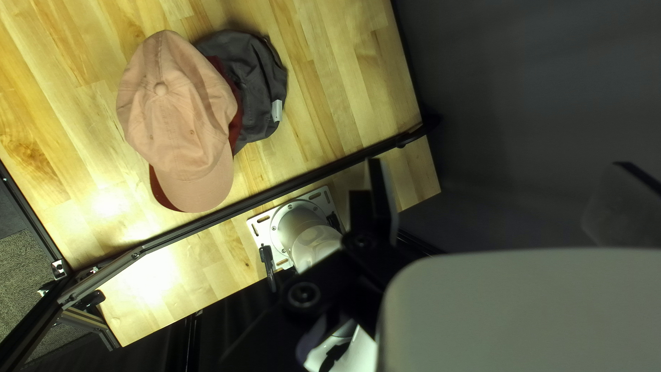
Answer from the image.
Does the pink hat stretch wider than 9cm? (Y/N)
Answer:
Y.
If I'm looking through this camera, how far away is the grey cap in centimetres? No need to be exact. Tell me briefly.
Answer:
The camera sees the grey cap at a depth of 61cm.
